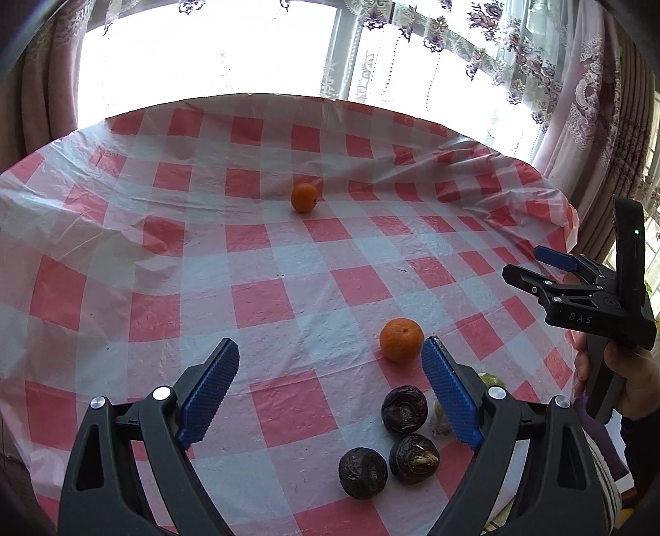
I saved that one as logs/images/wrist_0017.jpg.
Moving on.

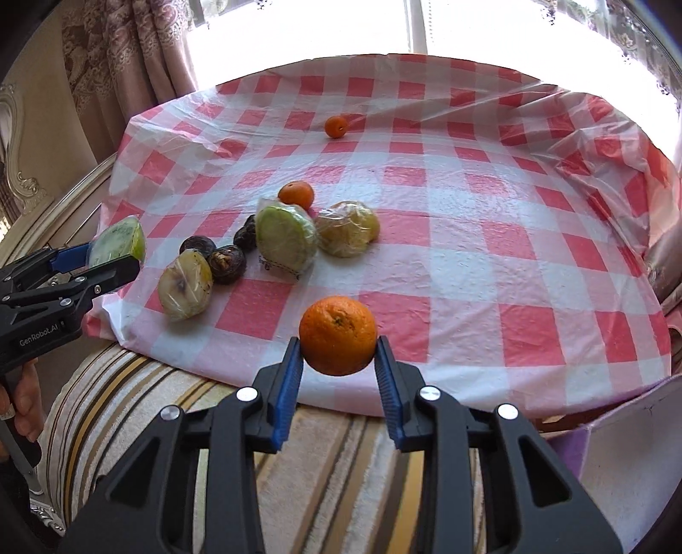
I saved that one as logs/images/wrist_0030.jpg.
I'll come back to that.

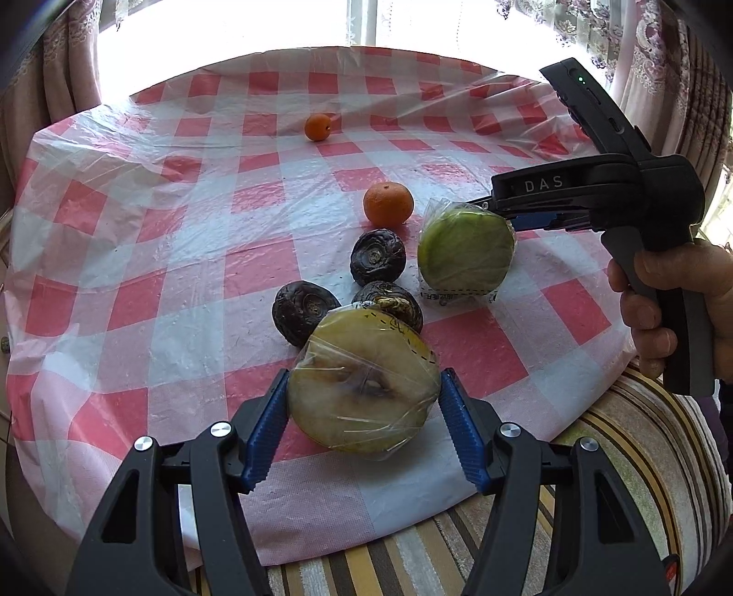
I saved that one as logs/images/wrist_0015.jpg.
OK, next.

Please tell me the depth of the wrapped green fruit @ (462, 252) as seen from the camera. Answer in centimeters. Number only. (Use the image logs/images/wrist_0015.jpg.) 15.8
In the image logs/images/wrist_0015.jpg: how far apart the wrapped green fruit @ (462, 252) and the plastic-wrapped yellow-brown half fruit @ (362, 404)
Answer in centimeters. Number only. 10.5
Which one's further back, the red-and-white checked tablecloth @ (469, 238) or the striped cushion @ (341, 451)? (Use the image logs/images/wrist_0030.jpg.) red-and-white checked tablecloth
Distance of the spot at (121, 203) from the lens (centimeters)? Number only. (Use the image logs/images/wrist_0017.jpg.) 22.2
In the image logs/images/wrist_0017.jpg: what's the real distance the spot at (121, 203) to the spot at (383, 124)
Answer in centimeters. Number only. 51.3
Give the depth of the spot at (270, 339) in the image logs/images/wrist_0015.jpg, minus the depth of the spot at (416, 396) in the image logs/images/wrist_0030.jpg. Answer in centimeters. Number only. 8.2
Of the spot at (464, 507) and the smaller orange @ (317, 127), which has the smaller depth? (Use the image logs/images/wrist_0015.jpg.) spot at (464, 507)
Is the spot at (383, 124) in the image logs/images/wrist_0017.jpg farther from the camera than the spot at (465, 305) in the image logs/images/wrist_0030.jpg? yes
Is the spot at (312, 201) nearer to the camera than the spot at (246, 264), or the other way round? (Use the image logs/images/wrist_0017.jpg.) spot at (246, 264)
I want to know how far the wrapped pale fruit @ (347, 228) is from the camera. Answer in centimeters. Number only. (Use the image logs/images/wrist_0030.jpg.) 22.1
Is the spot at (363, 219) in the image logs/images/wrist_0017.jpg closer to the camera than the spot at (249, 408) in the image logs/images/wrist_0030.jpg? no
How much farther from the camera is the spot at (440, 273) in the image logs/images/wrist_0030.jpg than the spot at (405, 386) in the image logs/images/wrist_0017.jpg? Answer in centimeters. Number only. 2.9
